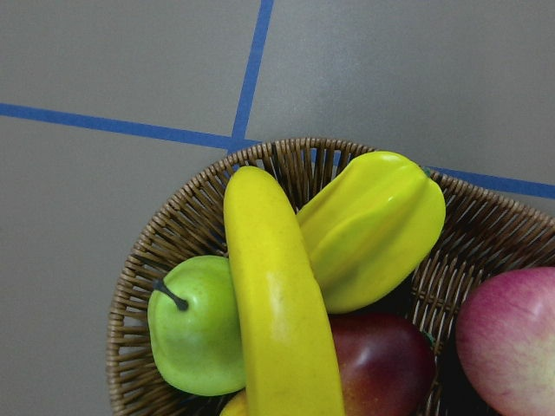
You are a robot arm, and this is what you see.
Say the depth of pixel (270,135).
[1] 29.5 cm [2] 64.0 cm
1
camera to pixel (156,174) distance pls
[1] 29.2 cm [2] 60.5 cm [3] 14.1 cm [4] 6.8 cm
1
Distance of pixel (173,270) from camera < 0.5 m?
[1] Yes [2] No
1
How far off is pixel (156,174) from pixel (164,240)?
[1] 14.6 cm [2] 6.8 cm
2
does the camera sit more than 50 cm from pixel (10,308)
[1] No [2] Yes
1
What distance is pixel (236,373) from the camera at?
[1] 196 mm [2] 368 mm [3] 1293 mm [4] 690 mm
1
